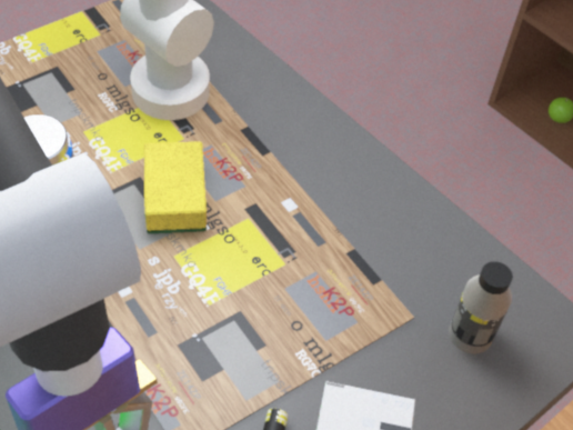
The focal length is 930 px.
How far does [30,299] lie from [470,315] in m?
0.582

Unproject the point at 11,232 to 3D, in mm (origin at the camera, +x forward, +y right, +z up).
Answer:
(439, -131, -8)

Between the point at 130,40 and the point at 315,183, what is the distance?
33.8 cm

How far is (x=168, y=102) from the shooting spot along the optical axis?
1.128 metres

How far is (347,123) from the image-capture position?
46.14 inches

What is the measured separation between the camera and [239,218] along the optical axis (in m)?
1.069

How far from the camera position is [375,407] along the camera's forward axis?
0.734 m

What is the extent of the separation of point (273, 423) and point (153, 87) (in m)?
0.459

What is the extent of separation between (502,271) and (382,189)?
23.9 cm

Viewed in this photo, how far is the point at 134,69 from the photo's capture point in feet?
3.794

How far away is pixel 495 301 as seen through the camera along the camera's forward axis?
913 millimetres

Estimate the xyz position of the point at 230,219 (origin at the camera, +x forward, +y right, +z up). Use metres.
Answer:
(1.068, -0.064, -0.005)

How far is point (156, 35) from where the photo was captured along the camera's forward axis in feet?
3.451

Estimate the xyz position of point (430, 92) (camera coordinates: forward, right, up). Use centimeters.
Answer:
(251.9, 38.5, 32.7)

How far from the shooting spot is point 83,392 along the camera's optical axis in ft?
1.826

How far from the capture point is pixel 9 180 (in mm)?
462
